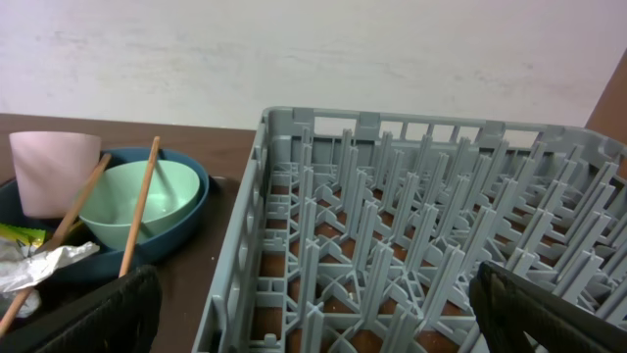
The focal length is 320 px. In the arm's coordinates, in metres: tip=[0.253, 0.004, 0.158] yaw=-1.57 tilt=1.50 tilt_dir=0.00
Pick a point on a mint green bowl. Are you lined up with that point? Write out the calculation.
Mint green bowl: pixel (108, 210)
Where the gripper would land, going straight down: below the image
Error right in the image ≈ -0.217 m
Error up in the image ≈ 0.218 m
Image right, in the arm's axes = (cos(yaw), sin(yaw)) = (cos(-1.57), sin(-1.57)) = (0.001, -1.000)
Image up, in the arm's axes = (-sin(yaw), cos(yaw)) = (1.000, 0.001)
Move = error right × image right + error up × image up = -0.217 × (0.001, -1.000) + 0.218 × (1.000, 0.001) = (0.218, 0.217) m
New position = tip + move = (0.253, 0.004) + (0.218, 0.217) = (0.471, 0.221) m
Distance to move = √(0.218² + 0.217²) = 0.308 m
Lined up (within 0.02 m)? 0.308 ≥ 0.02, so no
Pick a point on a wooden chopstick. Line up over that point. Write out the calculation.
Wooden chopstick: pixel (23, 294)
Where the gripper would land, going straight down: below the image
Error right in the image ≈ -0.186 m
Error up in the image ≈ 0.078 m
Image right, in the arm's axes = (cos(yaw), sin(yaw)) = (cos(-1.57), sin(-1.57)) = (0.001, -1.000)
Image up, in the arm's axes = (-sin(yaw), cos(yaw)) = (1.000, 0.001)
Move = error right × image right + error up × image up = -0.186 × (0.001, -1.000) + 0.078 × (1.000, 0.001) = (0.078, 0.186) m
New position = tip + move = (0.253, 0.004) + (0.078, 0.186) = (0.331, 0.190) m
Distance to move = √(0.078² + 0.186²) = 0.202 m
Lined up before the move (within 0.02 m)? 0.202 ≥ 0.02, so no
